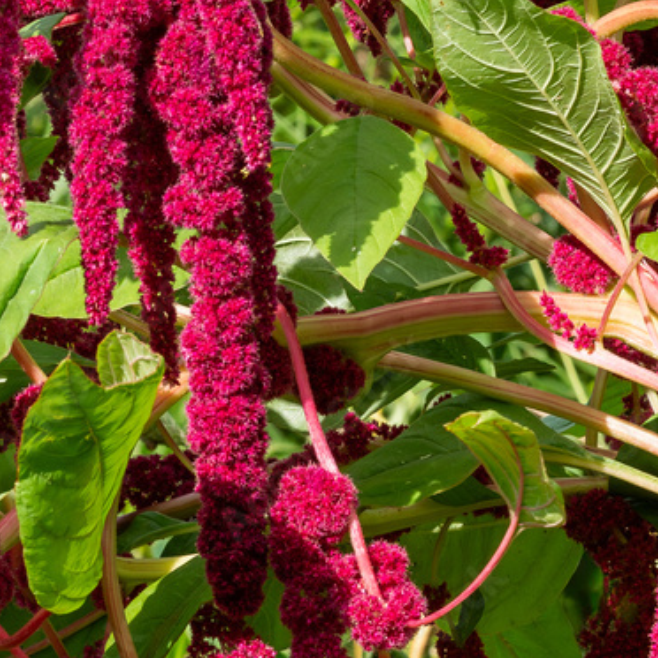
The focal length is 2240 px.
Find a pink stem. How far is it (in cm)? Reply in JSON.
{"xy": [322, 443], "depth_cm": 77.1}
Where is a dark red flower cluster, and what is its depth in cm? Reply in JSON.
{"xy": [144, 29], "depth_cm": 70.3}
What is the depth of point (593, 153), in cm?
82.1
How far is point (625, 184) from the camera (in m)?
0.84
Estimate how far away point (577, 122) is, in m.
0.81
